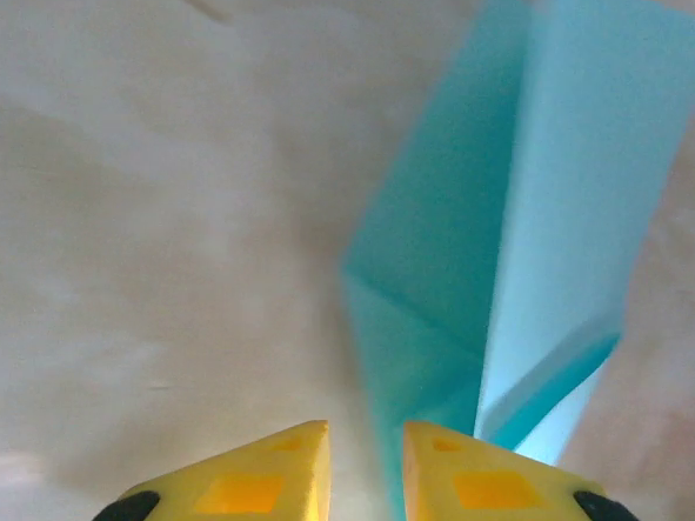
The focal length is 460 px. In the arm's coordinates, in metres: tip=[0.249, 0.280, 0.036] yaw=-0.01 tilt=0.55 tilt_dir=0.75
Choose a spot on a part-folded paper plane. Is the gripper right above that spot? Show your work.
Part-folded paper plane: at (542, 218)
Going straight down, the gripper lands at: (321, 396)
Gap right in the image ≈ 0.076 m
Gap up in the image ≈ 0.047 m
Image right, in the arm's axes = (cos(yaw), sin(yaw)) = (cos(-0.01), sin(-0.01)) = (1.000, -0.010)
Image up, in the arm's axes = (-sin(yaw), cos(yaw)) = (0.010, 1.000)
Move = gap right · image right + gap up · image up = 0.076 · (1.000, -0.010) + 0.047 · (0.010, 1.000) = (0.076, 0.046) m
New position = tip + move = (0.249, 0.280) + (0.076, 0.046) = (0.325, 0.326) m
Distance to move = √(0.076² + 0.046²) = 0.089 m
Lined up (within 0.02 m)? 0.089 ≥ 0.02, so no
